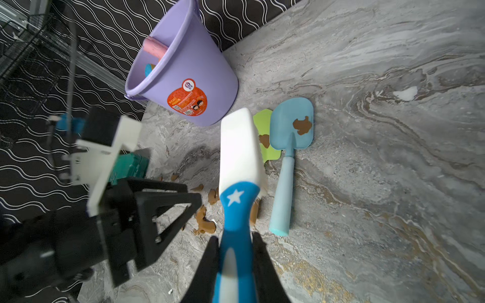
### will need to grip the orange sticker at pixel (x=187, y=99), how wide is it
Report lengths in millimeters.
That'd be about 71 millimeters.

